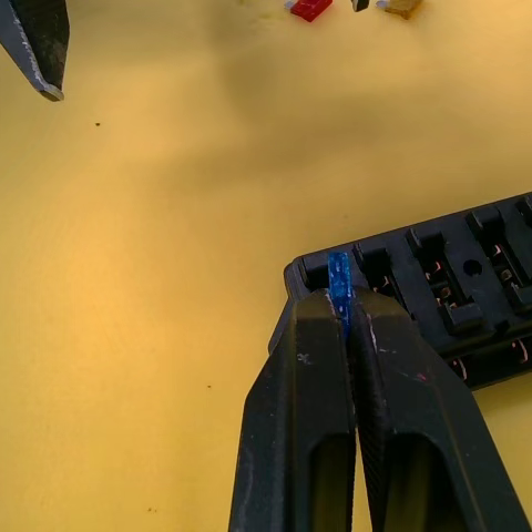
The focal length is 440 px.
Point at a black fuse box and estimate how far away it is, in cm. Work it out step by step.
Position in the image: (517, 285)
Endpoints: (452, 214), (499, 380)
Span in pixels = sqrt((499 - 452)**2 + (380 - 214)**2) = 173 px
Actual span ~ 4.7 cm
Depth = focal length * actual span / span in pixels = 440 * 4.7 / 173 = 12.0 cm
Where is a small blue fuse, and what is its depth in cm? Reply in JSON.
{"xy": [339, 266], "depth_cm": 10.1}
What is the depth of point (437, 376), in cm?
6.6
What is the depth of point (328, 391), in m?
0.062
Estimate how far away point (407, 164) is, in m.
0.157
